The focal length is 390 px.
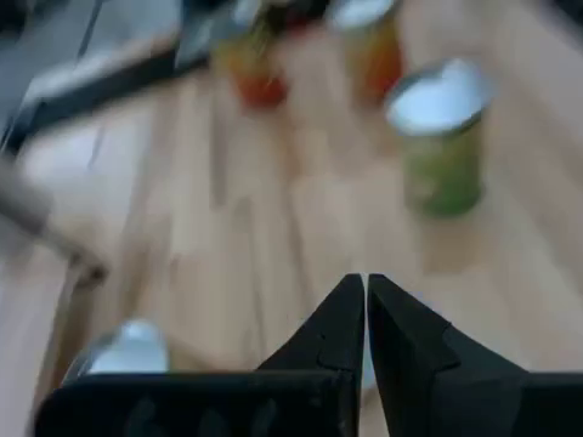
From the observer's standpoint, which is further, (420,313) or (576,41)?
(576,41)

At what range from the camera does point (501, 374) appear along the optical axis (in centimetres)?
5.3

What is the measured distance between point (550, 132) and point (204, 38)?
1.579ft

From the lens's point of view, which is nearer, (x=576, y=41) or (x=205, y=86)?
(x=576, y=41)

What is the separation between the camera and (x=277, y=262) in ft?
1.13

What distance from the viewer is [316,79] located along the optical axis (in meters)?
0.48

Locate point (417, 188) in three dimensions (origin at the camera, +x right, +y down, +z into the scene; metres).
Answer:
(0.098, -0.023, 0.300)

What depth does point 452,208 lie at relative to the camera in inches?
11.79

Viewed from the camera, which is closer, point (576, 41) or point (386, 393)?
point (386, 393)

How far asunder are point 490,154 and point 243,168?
0.25 meters

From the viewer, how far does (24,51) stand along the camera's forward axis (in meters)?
3.55

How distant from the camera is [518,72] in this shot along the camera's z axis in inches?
14.85

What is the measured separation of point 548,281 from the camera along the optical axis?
25.5 cm

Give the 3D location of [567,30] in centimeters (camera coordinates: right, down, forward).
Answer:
(29.1, -19.8, 38.7)

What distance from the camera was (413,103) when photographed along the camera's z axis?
262mm

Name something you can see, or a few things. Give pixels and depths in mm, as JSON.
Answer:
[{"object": "green can", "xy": [441, 151], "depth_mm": 251}]

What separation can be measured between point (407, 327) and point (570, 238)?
0.27 metres

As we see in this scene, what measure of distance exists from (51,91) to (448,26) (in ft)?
2.05
